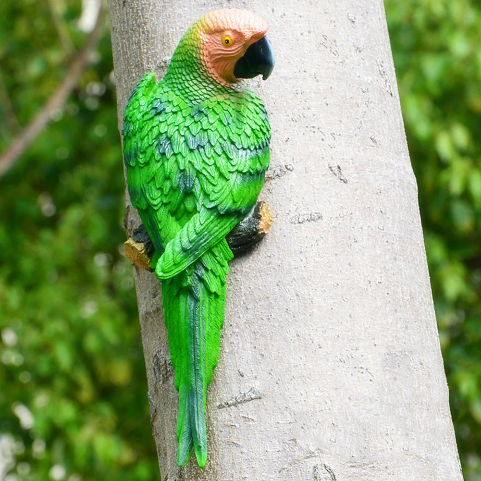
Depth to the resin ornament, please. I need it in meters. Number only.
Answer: 0.676
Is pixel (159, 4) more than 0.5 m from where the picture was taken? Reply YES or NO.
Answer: YES.
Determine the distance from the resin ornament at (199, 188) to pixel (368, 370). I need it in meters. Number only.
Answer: 0.158
